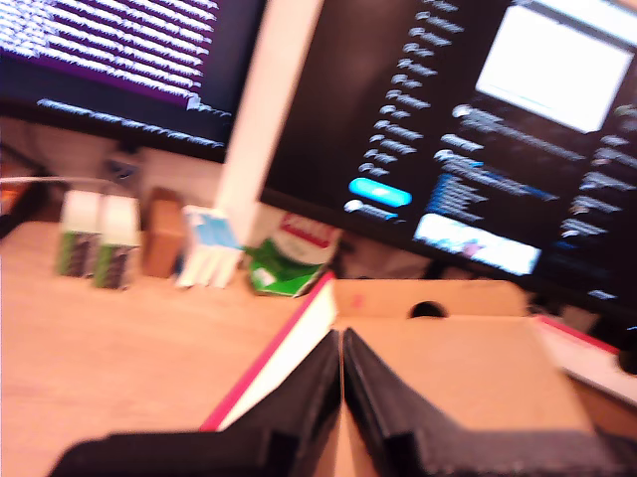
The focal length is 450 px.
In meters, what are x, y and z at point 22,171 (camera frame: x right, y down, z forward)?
(-0.360, -0.090, 0.529)

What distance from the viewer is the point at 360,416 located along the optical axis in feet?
0.313

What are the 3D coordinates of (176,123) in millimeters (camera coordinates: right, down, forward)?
(-169, -137, 499)

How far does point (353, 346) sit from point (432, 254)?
1.456 feet

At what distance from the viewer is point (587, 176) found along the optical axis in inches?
20.98

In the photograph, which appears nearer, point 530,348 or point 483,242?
point 530,348

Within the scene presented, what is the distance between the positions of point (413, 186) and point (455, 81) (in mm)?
120

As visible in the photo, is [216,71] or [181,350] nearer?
[181,350]

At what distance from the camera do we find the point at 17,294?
40.1cm

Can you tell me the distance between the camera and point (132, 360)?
378 millimetres

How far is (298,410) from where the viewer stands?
0.086 metres

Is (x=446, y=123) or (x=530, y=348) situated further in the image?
(x=446, y=123)

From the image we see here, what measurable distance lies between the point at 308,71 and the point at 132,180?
276mm

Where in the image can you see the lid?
[453,363]

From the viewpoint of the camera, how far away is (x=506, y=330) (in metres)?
0.447

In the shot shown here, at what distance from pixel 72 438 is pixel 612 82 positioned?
2.006 feet

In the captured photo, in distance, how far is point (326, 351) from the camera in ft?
0.375

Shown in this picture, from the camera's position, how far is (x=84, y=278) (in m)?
0.454
